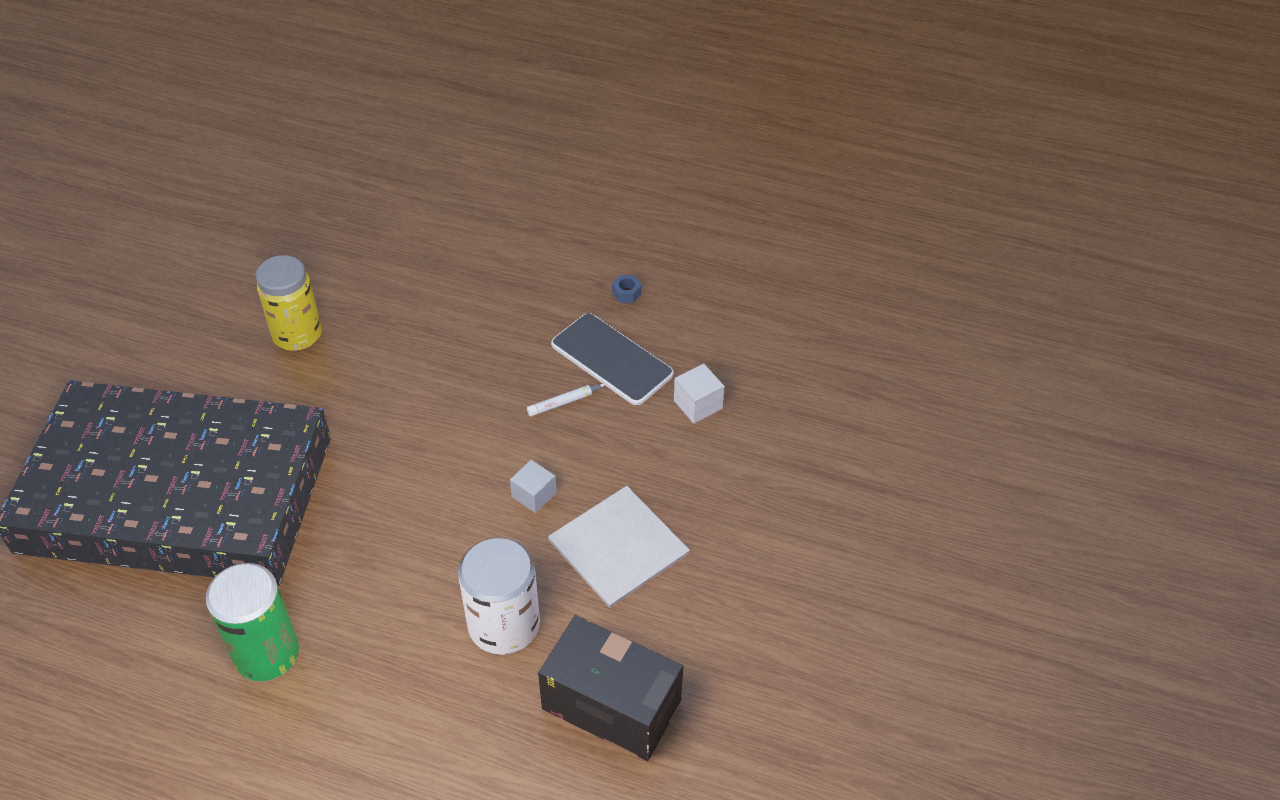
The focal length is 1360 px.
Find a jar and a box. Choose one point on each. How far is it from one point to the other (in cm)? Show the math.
Jar: pixel (288, 302), depth ≈ 156.7 cm
Box: pixel (611, 687), depth ≈ 127.0 cm
Offset in the image plane ≈ 53.7 cm
Depth offset = 156.7 - 127.0 = 29.7 cm
Straight-line distance = √(offset in the image plane² + depth offset²) = √(53.7² + 29.7²) = 61.4 cm
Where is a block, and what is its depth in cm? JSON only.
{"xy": [533, 486], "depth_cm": 146.8}
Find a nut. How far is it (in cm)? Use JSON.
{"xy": [626, 294], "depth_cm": 167.8}
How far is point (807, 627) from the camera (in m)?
1.400
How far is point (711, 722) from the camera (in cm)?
133.2
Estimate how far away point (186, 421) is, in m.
1.494
